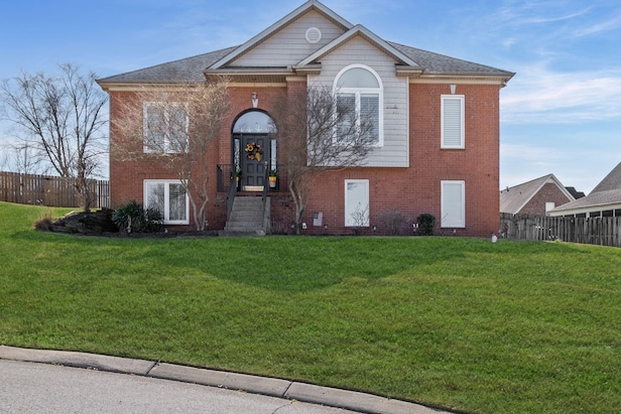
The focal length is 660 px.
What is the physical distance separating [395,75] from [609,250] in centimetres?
857

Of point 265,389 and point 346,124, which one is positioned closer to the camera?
point 265,389

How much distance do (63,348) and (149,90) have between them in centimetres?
1284

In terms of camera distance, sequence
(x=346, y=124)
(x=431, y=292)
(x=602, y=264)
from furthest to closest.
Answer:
(x=346, y=124) → (x=602, y=264) → (x=431, y=292)

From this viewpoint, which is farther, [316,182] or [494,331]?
[316,182]

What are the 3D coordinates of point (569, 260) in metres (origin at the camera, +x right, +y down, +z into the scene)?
(5.75, 1.19, 14.60)

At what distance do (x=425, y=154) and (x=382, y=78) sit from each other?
3.01m

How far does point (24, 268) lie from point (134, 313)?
386 centimetres

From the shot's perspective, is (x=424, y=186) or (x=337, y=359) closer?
(x=337, y=359)

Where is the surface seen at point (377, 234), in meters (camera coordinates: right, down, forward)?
(2.19, 0.89, 21.44)

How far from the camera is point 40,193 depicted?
26313 millimetres

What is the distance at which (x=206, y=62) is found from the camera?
80.3 feet

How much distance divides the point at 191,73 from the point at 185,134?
15.9 feet

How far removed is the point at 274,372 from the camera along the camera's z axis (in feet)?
28.2

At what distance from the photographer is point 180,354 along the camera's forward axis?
913 centimetres

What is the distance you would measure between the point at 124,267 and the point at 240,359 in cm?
517

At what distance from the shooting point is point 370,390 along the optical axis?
8.13 metres

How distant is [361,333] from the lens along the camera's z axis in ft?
31.8

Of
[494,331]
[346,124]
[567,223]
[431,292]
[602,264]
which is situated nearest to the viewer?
[494,331]

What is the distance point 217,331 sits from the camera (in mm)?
9865

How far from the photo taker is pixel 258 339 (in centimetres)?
955

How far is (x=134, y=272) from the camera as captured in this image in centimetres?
1296

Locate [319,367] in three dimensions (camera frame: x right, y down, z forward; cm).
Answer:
(11, 212, 868)
